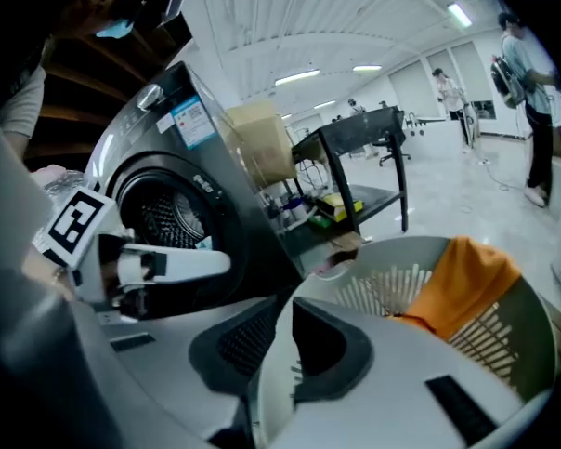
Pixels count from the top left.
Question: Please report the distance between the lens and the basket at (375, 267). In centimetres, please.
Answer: It's 22.2cm away.

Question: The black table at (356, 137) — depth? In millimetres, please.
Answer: The depth is 524mm.

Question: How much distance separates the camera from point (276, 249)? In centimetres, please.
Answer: It's roughly 36.8cm from the lens.

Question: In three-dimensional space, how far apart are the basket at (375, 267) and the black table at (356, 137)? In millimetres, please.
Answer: About 584mm, straight-line.

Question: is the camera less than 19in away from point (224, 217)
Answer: yes

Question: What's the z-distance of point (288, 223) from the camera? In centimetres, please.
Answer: Point (288, 223) sits about 112.5cm away.

